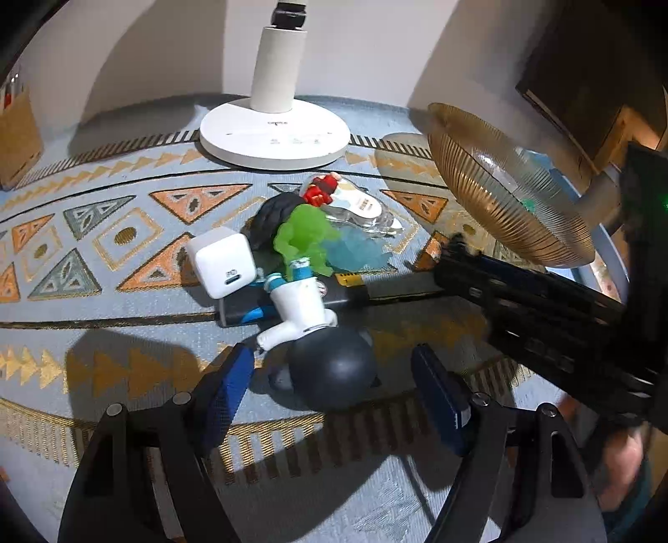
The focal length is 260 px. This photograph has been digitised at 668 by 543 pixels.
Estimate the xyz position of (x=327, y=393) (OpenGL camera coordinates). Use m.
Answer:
(-0.001, -0.042, -0.088)

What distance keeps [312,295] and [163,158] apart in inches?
7.98

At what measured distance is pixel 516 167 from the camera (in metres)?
0.299

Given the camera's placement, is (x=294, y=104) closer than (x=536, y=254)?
No

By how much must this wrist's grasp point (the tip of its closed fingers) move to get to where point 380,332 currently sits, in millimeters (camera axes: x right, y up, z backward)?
(29, 3, -15)

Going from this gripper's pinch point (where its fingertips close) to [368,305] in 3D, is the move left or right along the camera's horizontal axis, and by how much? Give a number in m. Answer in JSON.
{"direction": "right", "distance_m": 0.023}

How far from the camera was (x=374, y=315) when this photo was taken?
0.151 metres

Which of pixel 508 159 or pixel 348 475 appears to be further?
pixel 508 159

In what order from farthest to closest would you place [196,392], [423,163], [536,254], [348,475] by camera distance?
[423,163]
[536,254]
[348,475]
[196,392]

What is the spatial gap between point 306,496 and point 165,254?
0.157 meters

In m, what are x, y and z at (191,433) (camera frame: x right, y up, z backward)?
(-0.040, -0.044, -0.056)

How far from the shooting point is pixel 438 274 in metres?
0.147

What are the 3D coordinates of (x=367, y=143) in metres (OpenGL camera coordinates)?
(0.042, 0.158, -0.268)

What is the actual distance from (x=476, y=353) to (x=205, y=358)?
170 millimetres

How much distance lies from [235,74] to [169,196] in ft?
0.692

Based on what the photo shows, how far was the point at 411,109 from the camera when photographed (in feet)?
1.072

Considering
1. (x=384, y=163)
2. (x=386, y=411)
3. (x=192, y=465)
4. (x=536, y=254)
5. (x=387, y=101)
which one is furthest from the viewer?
(x=387, y=101)

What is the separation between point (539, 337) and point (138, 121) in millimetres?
404

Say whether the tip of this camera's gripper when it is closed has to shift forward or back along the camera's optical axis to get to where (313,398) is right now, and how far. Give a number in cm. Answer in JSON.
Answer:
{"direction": "back", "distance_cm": 4.0}

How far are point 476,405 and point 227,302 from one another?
11.6 centimetres

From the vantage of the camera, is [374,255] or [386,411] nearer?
[386,411]

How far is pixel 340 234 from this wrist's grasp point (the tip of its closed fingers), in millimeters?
61

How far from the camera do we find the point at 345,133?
0.236 m

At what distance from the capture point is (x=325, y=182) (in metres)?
0.155

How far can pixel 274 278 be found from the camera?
0.118 metres

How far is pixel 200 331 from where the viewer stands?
12.0 centimetres

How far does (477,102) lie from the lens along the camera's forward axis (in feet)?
1.021
